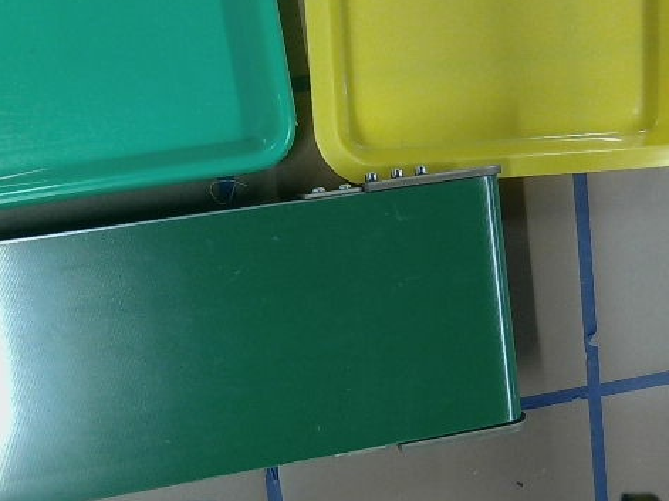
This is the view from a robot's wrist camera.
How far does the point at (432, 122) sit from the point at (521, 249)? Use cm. Around 10.7 cm.
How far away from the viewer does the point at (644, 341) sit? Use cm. Around 46.7 cm.
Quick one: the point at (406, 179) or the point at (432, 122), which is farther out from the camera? The point at (432, 122).
